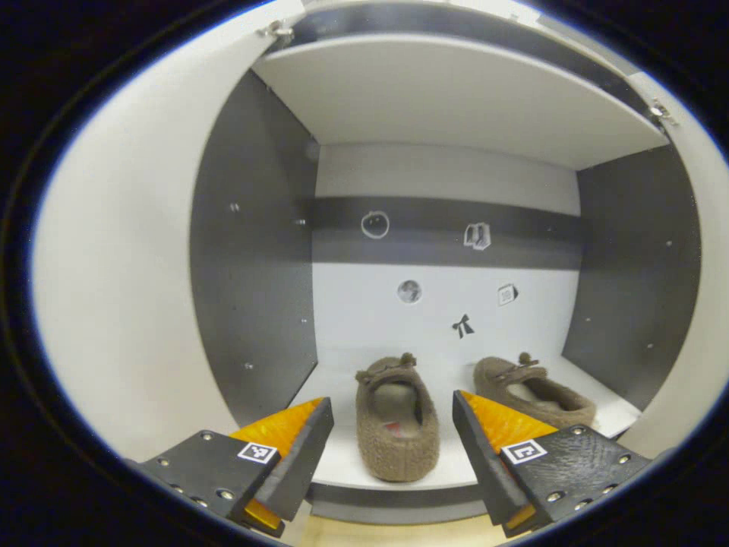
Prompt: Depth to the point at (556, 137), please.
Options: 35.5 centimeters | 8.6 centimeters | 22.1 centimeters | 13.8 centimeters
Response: 22.1 centimeters

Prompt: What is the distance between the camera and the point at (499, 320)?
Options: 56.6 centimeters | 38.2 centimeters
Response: 38.2 centimeters

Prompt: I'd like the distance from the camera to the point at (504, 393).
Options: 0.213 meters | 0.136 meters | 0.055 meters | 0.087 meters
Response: 0.213 meters

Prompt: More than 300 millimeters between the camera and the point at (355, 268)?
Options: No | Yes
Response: Yes

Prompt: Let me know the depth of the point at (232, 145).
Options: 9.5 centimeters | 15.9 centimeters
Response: 15.9 centimeters

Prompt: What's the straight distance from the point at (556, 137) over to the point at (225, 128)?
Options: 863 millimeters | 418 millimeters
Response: 418 millimeters

